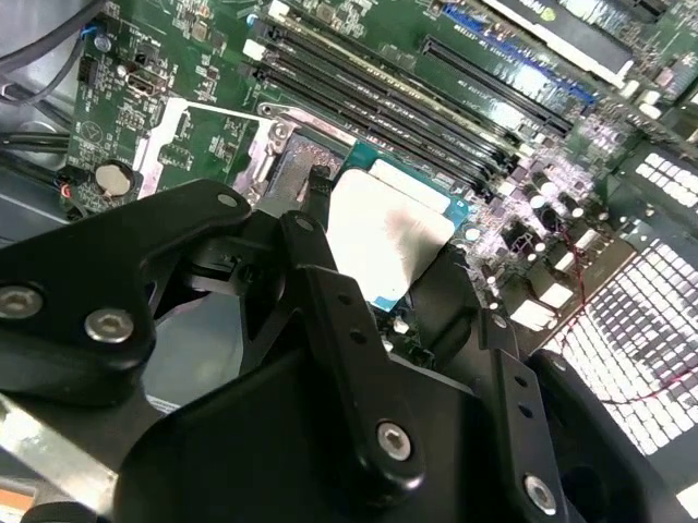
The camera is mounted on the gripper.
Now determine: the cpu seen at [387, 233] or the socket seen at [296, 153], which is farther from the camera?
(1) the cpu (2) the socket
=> 2
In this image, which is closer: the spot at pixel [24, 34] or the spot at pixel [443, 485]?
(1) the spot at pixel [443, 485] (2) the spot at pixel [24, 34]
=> 1
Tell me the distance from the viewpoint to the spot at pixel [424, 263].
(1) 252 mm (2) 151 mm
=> 2
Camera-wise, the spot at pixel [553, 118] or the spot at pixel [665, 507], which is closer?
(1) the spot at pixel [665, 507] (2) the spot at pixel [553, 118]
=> 1
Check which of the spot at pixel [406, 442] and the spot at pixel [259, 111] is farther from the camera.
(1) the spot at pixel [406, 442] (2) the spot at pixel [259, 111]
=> 2
